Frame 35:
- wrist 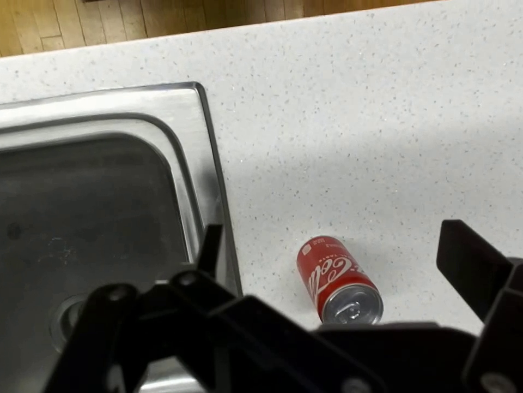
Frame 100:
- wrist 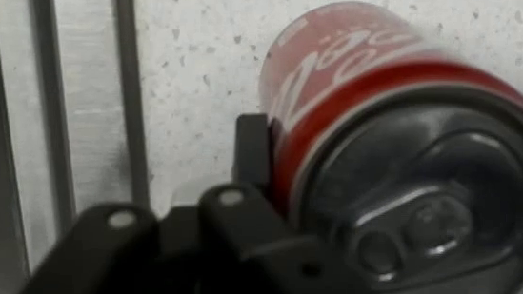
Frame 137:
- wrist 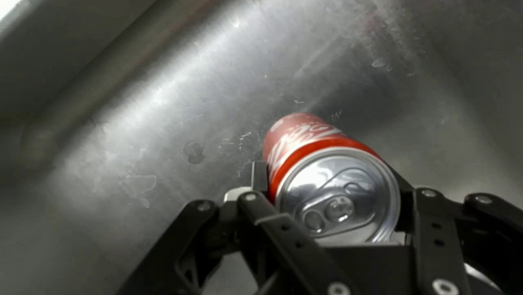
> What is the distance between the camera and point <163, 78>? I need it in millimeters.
275
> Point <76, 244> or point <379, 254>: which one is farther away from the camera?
point <76, 244>
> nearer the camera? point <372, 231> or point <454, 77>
point <372, 231>
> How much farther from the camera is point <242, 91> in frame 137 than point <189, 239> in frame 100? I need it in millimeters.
157
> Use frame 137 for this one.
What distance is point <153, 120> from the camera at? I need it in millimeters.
284
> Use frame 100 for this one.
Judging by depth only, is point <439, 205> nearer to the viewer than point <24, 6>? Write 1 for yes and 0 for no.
1
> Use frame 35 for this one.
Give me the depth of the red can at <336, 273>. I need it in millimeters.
354
